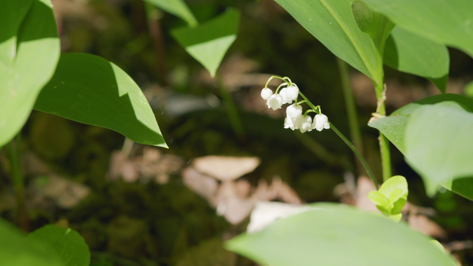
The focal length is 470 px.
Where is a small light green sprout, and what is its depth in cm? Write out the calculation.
Location: (390, 197)
Edges: (384, 215), (398, 175)
Span in the image = sqrt((398 - 384)^2 + (215 - 175)^2) = 42 px
Real span: about 1.9 cm
Depth = focal length * real span / span in the image = 470 * 1.9 / 42 = 21.3 cm
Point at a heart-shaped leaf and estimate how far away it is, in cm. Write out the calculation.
Location: (99, 98)
Edges: (54, 75), (166, 146)
Span in the image = sqrt((166 - 54)^2 + (146 - 75)^2) = 133 px
Real span: about 6.0 cm
Depth = focal length * real span / span in the image = 470 * 6.0 / 133 = 21.2 cm
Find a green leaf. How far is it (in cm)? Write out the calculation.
Location: (337, 237)
Edges: (227, 241), (450, 260)
Span in the image = sqrt((450 - 227)^2 + (260 - 241)^2) = 224 px
Real span: about 7.2 cm
Depth = focal length * real span / span in the image = 470 * 7.2 / 224 = 15.1 cm
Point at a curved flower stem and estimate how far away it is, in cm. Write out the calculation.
Location: (346, 142)
Edges: (300, 91), (378, 188)
Span in the image = sqrt((378 - 300)^2 + (188 - 91)^2) = 124 px
Real span: about 5.9 cm
Depth = focal length * real span / span in the image = 470 * 5.9 / 124 = 22.4 cm
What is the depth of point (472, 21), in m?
0.170
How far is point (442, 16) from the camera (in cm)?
17.1
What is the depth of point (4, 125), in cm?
16.3
